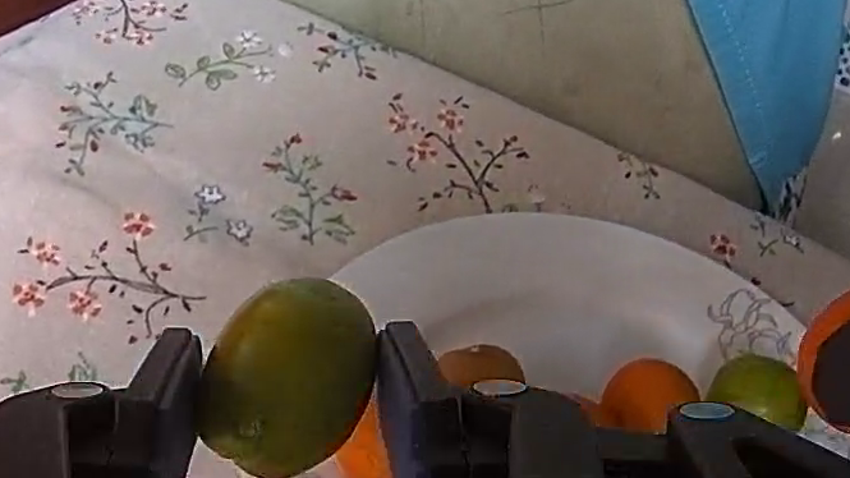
Is the green fruit at (284, 386) thinner than 0.4 inches across? Write 1 for yes and 0 for no.
0
In the photo, is the white plate at (575, 294) further right or further left than the green fruit at (284, 386)?
right
For the green fruit at (284, 386) to reach the white plate at (575, 294), which depth direction relative to the camera is needed: farther or closer?
farther
